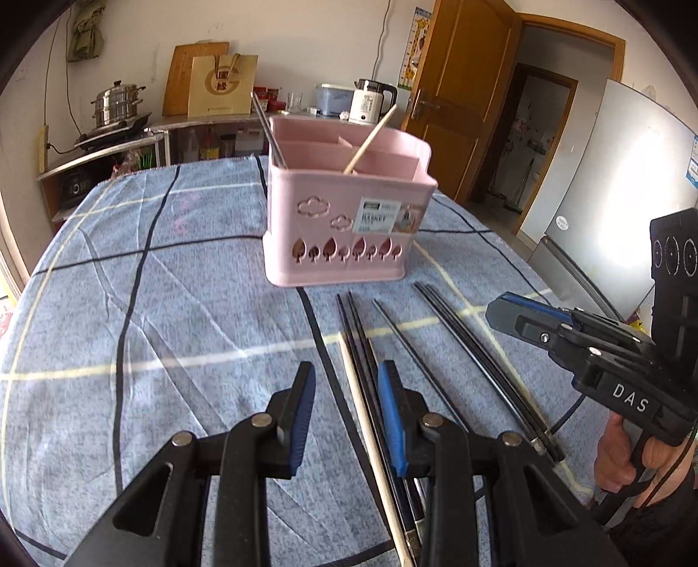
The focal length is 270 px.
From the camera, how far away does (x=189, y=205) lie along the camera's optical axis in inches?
12.44

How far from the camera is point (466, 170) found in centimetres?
157.4

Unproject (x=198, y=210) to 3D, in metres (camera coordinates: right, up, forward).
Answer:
(-0.197, 0.120, 0.308)

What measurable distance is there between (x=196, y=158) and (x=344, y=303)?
141.4 centimetres

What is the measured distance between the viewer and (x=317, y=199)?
0.646 feet

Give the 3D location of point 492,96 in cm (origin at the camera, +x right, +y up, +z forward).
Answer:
(96.1, 132.3, 116.5)

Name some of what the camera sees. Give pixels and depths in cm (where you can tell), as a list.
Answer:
- steel pot (118,105)
- grey fridge (624,183)
- blue checked tablecloth (166,314): 18.8 cm
- paper bag (223,85): 83.4 cm
- white kettle (371,103): 99.6 cm
- pink utensil basket (345,218): 21.7 cm

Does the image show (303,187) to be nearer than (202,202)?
Yes

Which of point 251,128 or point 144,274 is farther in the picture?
point 251,128

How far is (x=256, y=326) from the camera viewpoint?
0.667 ft

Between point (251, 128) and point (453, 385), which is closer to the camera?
point (453, 385)

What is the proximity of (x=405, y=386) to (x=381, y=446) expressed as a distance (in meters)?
0.05

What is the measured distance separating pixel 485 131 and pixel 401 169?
5.798 ft

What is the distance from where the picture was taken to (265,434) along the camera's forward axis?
2.81 inches

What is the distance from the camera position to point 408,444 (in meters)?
0.07

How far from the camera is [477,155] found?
1520 millimetres

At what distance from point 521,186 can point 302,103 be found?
3.43 metres

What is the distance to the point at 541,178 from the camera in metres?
2.03
